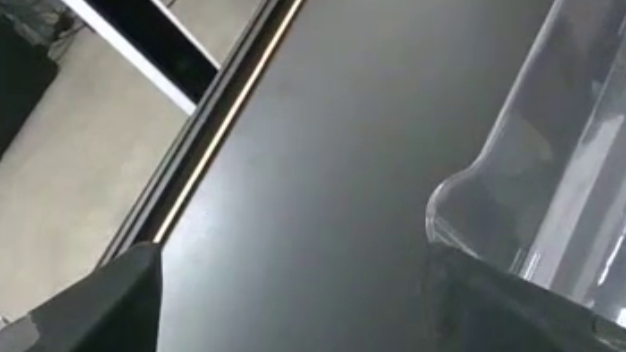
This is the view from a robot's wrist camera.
Q: Work out how far pixel (297, 168) is from pixel (410, 308). Give it in cm.
A: 14.1
Q: Work out how far pixel (183, 311) is from pixel (287, 40). Give it in cm.
A: 25.2
Q: Work out how far pixel (108, 88) is from pixel (532, 176). Give it in cm.
A: 219.7
